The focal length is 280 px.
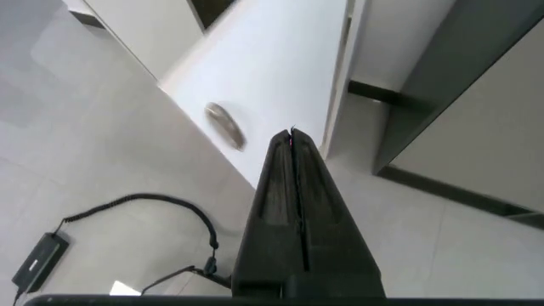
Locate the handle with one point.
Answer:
[225, 125]

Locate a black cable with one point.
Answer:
(153,197)

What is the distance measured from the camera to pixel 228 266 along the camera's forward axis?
0.967 meters
